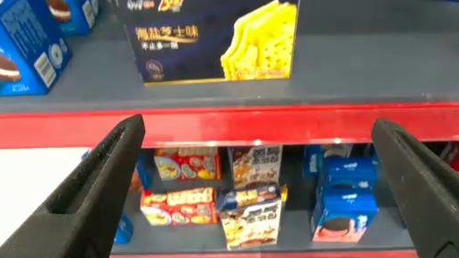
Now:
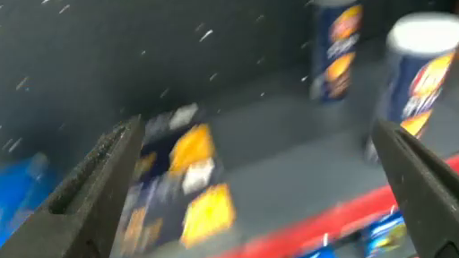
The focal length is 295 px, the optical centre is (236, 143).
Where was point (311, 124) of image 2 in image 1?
[427, 19]
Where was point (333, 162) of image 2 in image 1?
[448, 59]
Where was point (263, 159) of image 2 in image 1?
[351, 34]
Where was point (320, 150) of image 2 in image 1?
[432, 45]
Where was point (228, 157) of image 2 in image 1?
[307, 22]
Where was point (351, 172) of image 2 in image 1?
out of view
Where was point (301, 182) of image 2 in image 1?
[396, 66]
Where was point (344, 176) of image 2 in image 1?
out of view
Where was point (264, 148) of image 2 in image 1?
[356, 25]
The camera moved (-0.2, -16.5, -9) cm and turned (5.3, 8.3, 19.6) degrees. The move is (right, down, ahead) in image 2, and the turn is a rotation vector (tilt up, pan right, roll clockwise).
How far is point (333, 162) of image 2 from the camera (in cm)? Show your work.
Same point in image 1: (448, 59)
Lens distortion: small
Corrected for the turn = (448, 59) rotated by (-5.3, -8.3, -19.6) degrees = (354, 41)
Parallax in y = 41 - 162 = -121 px
Pixels from centre = 41 - 143 = -102 px
Depth = (focal length × move down - pixels from centre × move ahead) / parallax = (295 × (-16.5) - (-102) × (-9)) / (-121) = (-4867.5 - 918) / (-121) = -5785.5 / (-121) = 47.8 cm
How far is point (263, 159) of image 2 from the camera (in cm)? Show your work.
Same point in image 1: (351, 34)
Lens distortion: small
Corrected for the turn = (351, 34) rotated by (-5.3, -8.3, -19.6) degrees = (267, 44)
Parallax in y = 44 - 159 = -115 px
Pixels from centre = 44 - 143 = -99 px
Depth = (focal length × move down - pixels from centre × move ahead) / parallax = (295 × (-16.5) - (-99) × (-9)) / (-115) = (-4867.5 - 891) / (-115) = -5758.5 / (-115) = 50.1 cm
